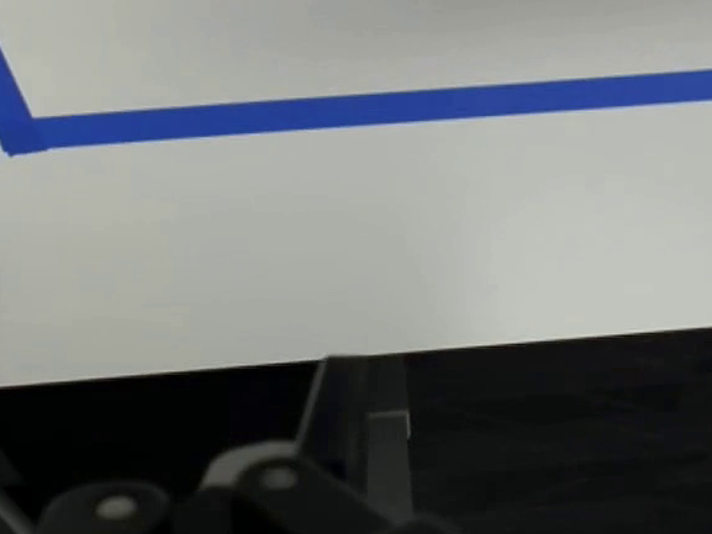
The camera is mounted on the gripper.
In this image, which is closer: the spot at pixel (484, 463) or the spot at pixel (549, 96)? Tell me briefly.
That's the spot at pixel (549, 96).
In this image, which is closer: the spot at pixel (12, 260) or the spot at pixel (701, 58)? Tell me briefly.
That's the spot at pixel (701, 58).
In this image, which is closer: the spot at pixel (379, 279) or the spot at pixel (658, 147)? Tell me briefly.
That's the spot at pixel (658, 147).
Give the depth of the spot at pixel (553, 220) relative to the camera. Tell me briefly.
About 61.9 centimetres.
